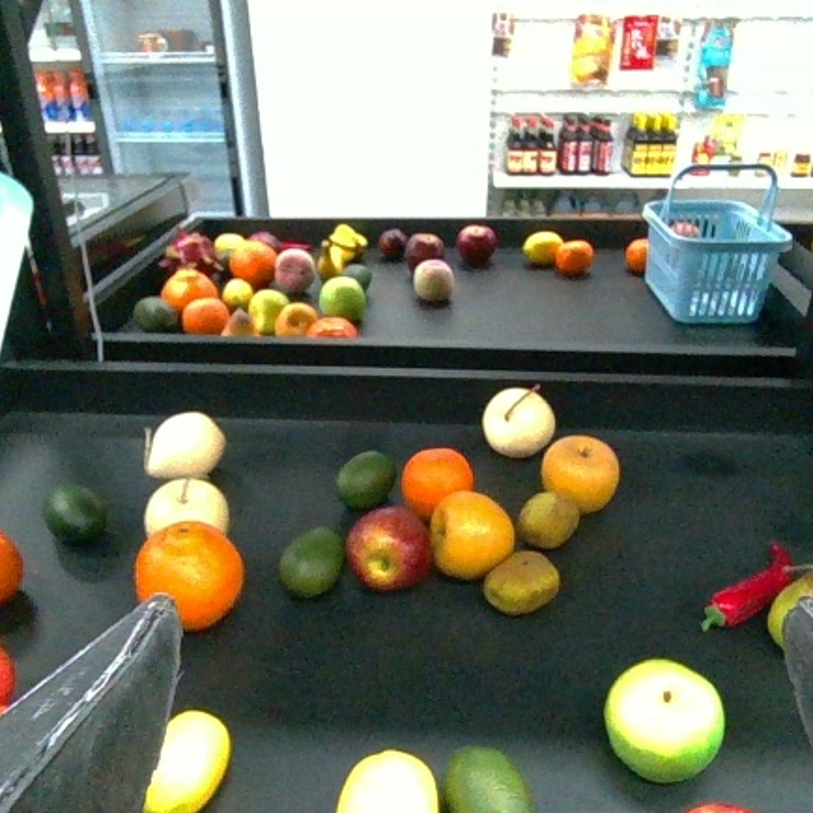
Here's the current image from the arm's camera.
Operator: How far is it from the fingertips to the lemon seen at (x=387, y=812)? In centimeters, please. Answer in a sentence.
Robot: The lemon seen at (x=387, y=812) lies roughly 43.0 centimeters from the fingertips.
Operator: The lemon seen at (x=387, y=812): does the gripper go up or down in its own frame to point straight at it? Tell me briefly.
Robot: Go down.
